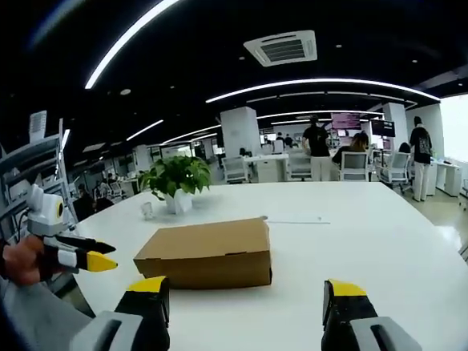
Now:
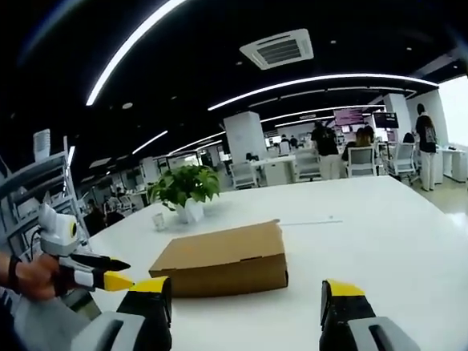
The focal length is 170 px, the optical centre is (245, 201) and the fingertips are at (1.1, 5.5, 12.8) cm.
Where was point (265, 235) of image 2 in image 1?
[252, 231]
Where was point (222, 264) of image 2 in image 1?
[207, 257]
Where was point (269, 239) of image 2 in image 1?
[256, 235]
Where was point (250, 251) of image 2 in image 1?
[236, 246]
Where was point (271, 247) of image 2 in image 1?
[257, 243]
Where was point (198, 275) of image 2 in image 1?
[182, 267]
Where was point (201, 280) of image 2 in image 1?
[185, 273]
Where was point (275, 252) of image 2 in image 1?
[260, 248]
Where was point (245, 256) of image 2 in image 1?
[231, 250]
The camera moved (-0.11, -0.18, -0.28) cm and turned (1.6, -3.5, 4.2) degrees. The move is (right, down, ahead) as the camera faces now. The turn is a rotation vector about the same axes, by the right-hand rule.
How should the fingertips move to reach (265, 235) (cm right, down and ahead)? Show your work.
Match in image 1: (252, 231)
Lens distortion: small
With the camera's turn undone = (252, 231) rotated by (-1.6, 3.5, -4.2) degrees = (265, 235)
Shift in x = 265 - 265 = 0 px, too small to triangulate
Depth: about 36.8 cm
Right of the camera: about 4.4 cm
Down from the camera: about 7.5 cm
From the fingertips = (right, down, depth) - fingertips = (4.4, 7.5, 36.8) - (1.1, 5.5, 12.8) = (3.3, 2.0, 24.0) cm
Is that point where the fingertips would close? no
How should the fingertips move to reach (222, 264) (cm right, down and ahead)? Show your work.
Match in image 1: (207, 257)
Lens distortion: small
With the camera's turn undone = (207, 257) rotated by (-1.6, 3.5, -4.2) degrees = (222, 264)
Shift in x = 222 - 222 = 0 px, too small to triangulate
Depth: about 29.7 cm
Right of the camera: about -4.3 cm
Down from the camera: about 11.8 cm
From the fingertips = (right, down, depth) - fingertips = (-4.3, 11.8, 29.7) - (1.1, 5.5, 12.8) = (-5.4, 6.3, 16.9) cm
Is that point where the fingertips would close? no
